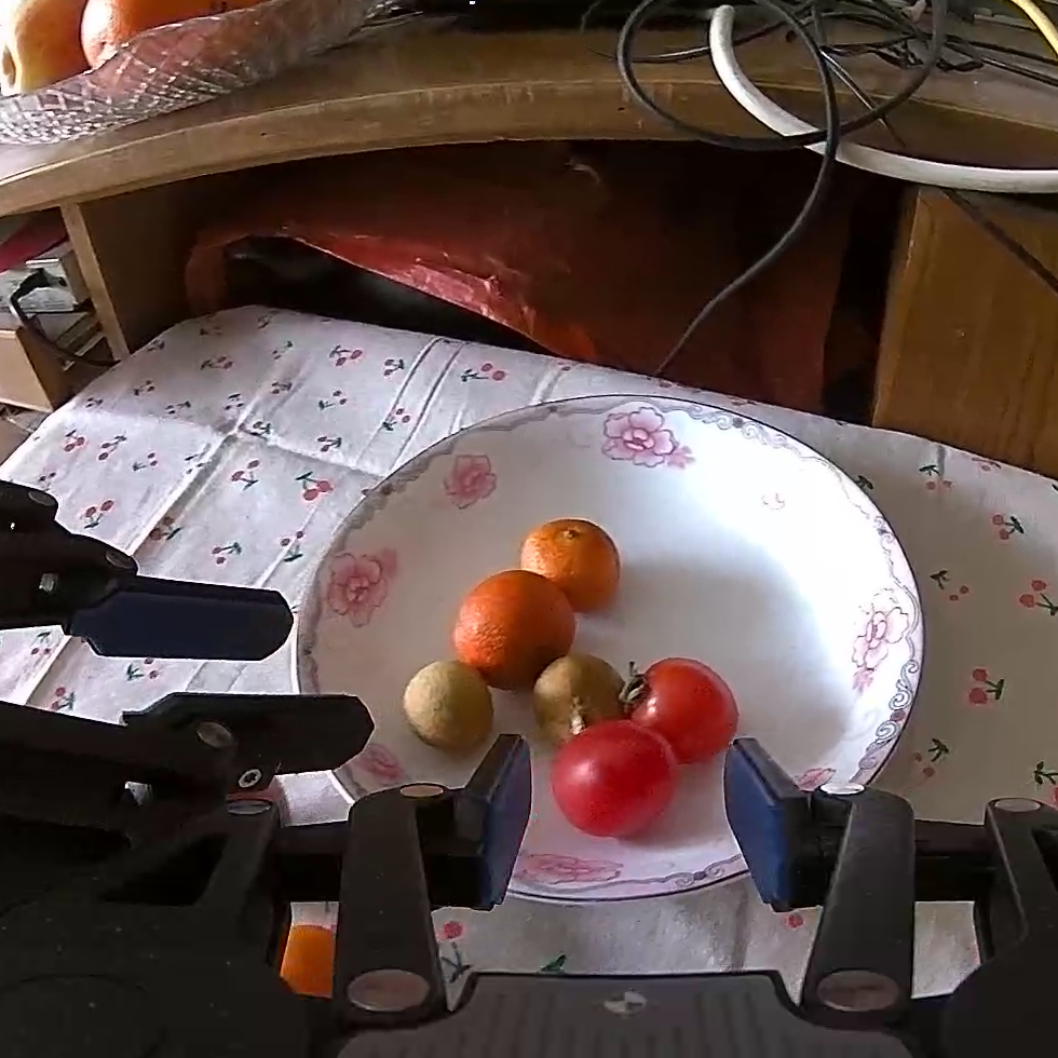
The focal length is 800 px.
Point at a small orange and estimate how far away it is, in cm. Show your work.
Pixel: (514, 626)
Opposite edges: (474, 666), (555, 585)
Apparent size = √((555 - 474)² + (666 - 585)²) = 115 px
True size ≈ 3.3 cm
Depth = focal length × true size / apparent size = 800 × 3.3 / 115 = 23.0 cm
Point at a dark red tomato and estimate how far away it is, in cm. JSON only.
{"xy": [615, 768], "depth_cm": 18.8}
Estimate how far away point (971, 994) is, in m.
0.050
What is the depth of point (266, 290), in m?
0.401
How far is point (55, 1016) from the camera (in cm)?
4.1
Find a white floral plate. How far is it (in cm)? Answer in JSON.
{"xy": [760, 563], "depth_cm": 26.6}
